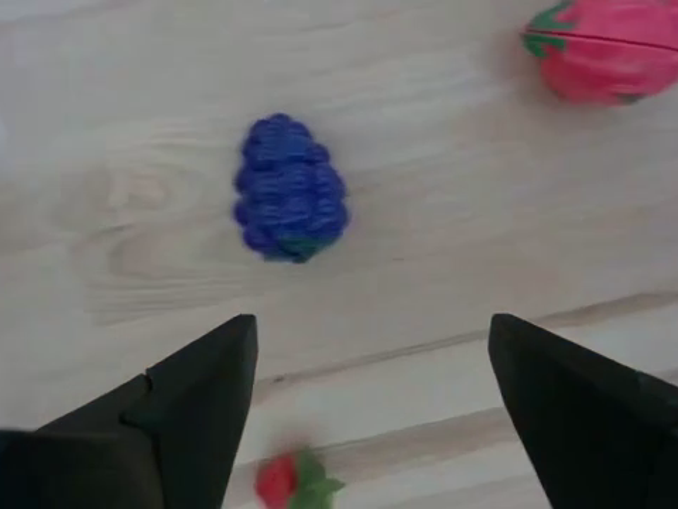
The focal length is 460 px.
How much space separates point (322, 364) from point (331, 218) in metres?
0.092

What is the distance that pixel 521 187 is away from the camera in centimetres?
22.7

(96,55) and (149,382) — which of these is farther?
(96,55)

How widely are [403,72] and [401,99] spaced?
0.039 feet

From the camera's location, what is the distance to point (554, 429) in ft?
0.268

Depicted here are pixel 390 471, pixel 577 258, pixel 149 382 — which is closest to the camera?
pixel 149 382

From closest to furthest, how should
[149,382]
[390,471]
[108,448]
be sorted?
[108,448] < [149,382] < [390,471]

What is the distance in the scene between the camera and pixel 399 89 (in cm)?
21.4

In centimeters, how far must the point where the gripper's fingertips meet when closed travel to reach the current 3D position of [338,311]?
12.7

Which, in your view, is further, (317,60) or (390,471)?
(390,471)

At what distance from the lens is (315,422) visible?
0.249 metres

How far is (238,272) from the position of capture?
0.748 ft

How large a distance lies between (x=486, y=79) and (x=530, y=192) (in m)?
0.059

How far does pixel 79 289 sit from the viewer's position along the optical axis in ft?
0.741

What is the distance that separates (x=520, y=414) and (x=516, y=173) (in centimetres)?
15.9

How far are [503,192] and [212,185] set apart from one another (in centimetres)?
14.2

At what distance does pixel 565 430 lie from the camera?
0.078 metres

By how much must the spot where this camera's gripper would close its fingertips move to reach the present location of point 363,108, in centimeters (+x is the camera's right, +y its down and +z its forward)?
(0.2, -8.9, 10.5)

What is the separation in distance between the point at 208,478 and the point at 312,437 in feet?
0.610

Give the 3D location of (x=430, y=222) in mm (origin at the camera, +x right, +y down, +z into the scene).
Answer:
(45, -16, 228)

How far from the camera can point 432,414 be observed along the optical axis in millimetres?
251

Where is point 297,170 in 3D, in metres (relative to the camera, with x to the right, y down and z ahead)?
(-0.017, -0.033, 0.182)

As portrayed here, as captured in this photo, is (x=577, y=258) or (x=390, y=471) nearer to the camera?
(x=577, y=258)

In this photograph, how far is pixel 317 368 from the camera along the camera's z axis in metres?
0.242

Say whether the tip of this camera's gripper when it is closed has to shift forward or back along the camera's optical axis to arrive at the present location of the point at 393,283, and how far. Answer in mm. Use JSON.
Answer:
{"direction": "forward", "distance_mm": 124}

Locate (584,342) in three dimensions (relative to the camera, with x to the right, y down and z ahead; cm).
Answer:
(13.3, 4.8, 24.7)

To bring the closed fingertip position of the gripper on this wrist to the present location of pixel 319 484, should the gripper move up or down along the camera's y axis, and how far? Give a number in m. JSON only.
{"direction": "down", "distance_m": 0.099}
